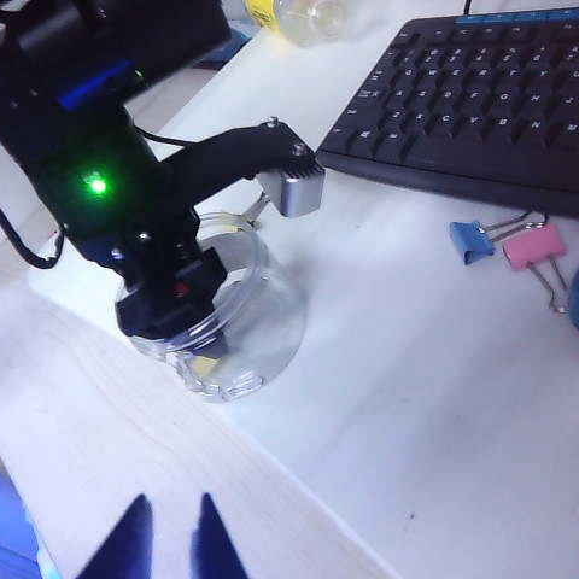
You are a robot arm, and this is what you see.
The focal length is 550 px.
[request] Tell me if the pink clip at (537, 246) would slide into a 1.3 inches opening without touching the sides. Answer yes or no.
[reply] Yes
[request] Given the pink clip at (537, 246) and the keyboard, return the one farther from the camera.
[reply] keyboard
